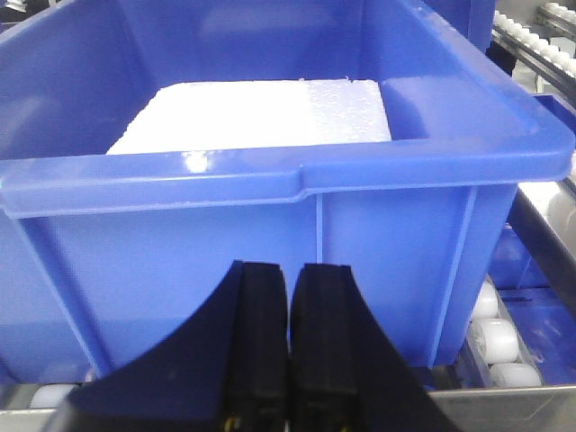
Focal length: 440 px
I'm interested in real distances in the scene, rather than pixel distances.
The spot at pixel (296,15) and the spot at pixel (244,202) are forty-seven centimetres apart.
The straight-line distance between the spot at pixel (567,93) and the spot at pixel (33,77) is seventy centimetres.
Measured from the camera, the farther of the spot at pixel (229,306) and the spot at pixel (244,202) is the spot at pixel (244,202).
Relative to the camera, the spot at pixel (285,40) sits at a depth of fifty-nine centimetres.
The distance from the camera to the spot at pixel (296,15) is fifty-eight centimetres.
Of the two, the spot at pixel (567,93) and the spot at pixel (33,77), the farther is the spot at pixel (567,93).
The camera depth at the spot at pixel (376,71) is forty-eight centimetres.
